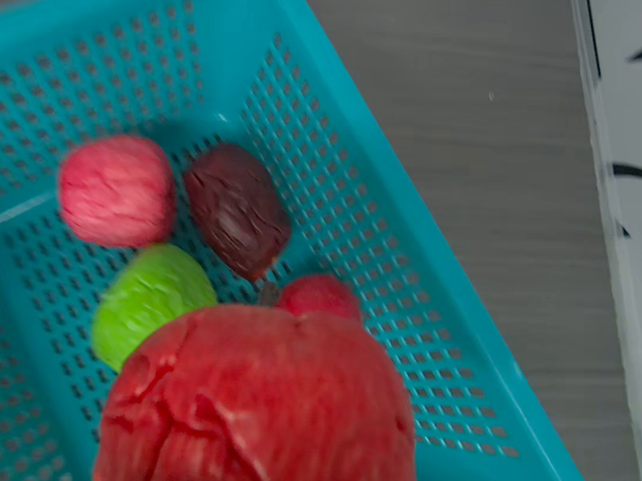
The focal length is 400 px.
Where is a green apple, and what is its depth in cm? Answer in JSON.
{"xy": [163, 287], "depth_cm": 19.8}
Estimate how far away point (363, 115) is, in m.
0.20
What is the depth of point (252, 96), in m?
0.26
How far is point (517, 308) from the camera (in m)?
0.31
